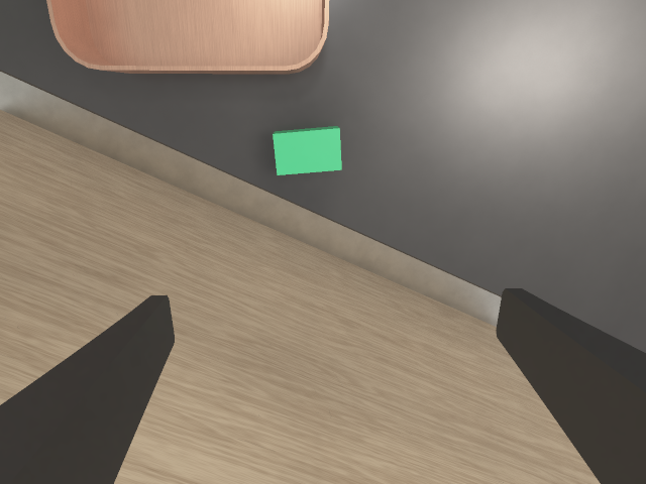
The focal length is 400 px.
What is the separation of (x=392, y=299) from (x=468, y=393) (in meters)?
0.362

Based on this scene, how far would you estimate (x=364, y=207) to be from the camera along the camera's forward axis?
16.43 inches

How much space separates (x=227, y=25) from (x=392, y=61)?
0.152 m

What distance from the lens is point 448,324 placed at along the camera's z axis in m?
1.252

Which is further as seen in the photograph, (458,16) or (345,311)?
(345,311)

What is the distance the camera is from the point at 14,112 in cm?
112.3

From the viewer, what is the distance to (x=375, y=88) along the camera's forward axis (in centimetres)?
37.7

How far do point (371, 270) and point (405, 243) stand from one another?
928mm

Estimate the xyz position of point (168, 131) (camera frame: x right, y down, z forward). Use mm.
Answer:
(-152, -108, 381)

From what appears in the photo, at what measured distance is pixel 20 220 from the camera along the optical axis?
699mm

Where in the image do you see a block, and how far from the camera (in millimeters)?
(307, 150), 368 millimeters

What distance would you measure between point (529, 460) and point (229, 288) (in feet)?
2.214

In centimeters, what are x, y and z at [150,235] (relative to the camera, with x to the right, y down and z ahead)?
(-38.8, -1.4, 87.5)

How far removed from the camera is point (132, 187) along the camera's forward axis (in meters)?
1.065

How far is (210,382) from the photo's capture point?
0.573 m

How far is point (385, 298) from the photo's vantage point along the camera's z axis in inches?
46.98

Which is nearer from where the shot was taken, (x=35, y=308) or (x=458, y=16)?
(x=458, y=16)
